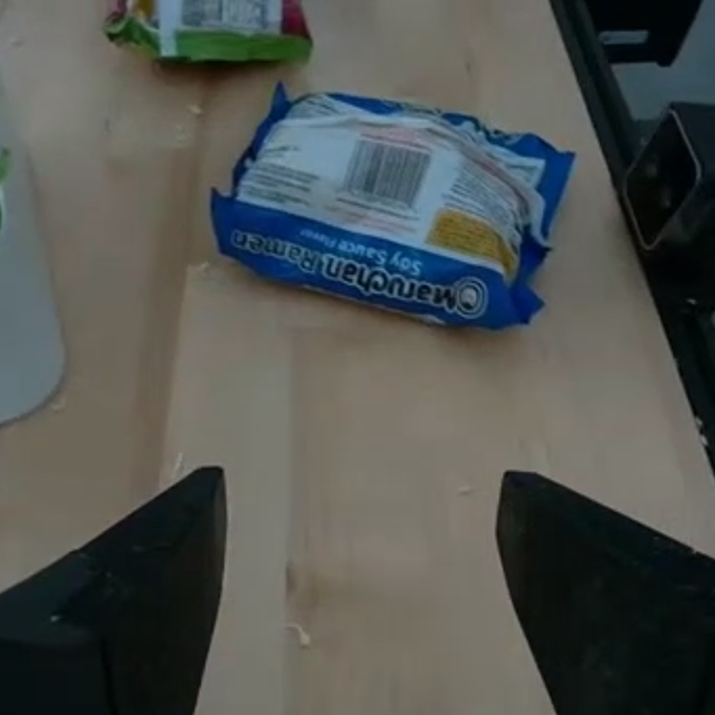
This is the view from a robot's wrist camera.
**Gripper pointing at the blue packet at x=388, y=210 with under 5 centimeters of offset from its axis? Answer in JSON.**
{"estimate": true}

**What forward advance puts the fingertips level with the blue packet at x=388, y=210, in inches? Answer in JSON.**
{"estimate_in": 7.0}

